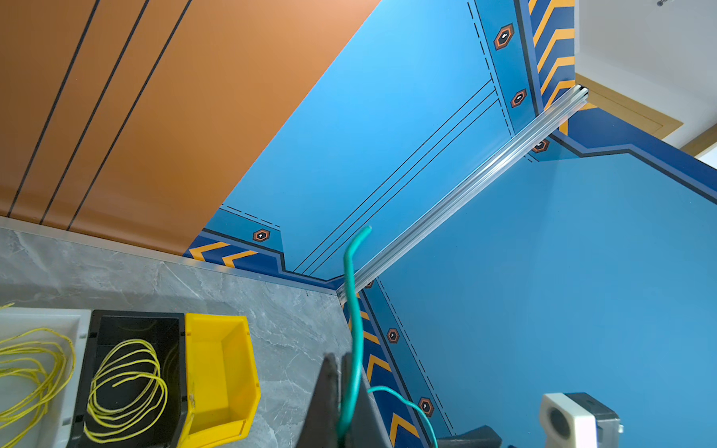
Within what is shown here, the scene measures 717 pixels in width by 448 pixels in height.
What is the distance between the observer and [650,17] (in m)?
1.686

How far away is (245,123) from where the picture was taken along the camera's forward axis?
18.31 inches

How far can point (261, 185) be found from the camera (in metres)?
0.574

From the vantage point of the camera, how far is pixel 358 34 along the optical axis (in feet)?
1.450

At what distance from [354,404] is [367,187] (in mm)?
663

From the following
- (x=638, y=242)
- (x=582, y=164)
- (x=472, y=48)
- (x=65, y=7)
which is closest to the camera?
(x=65, y=7)

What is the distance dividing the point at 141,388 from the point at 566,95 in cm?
113.0

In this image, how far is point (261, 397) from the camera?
1.775 ft

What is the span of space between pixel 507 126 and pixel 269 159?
0.657 meters

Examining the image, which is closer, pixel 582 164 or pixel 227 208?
pixel 227 208

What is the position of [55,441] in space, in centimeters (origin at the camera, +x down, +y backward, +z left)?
(21.0, -26.0, 31.2)

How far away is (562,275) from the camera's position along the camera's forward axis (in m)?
0.699

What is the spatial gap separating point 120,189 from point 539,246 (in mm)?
955

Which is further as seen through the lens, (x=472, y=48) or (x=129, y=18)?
(x=472, y=48)

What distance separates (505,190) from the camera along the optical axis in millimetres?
829

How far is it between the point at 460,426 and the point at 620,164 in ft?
2.395

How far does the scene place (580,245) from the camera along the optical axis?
27.42 inches

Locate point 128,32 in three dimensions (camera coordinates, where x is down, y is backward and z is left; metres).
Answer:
(-0.234, -0.320, 0.300)

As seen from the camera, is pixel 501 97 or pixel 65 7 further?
pixel 501 97

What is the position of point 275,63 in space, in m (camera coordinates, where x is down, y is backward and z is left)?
(-0.244, -0.419, 0.136)

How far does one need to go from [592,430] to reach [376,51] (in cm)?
53.1

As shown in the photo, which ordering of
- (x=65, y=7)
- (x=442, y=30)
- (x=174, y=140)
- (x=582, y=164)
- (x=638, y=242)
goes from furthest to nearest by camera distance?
(x=582, y=164) → (x=638, y=242) → (x=442, y=30) → (x=174, y=140) → (x=65, y=7)

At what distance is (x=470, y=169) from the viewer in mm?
853
